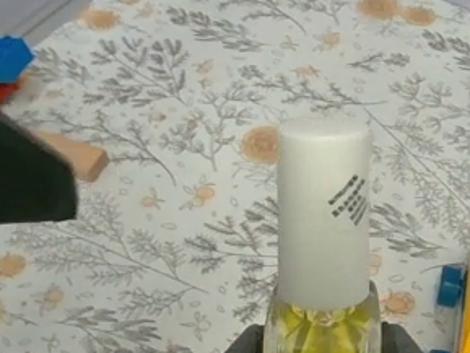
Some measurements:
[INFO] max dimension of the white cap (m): 0.031
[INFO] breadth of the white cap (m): 0.015
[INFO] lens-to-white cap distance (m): 0.110
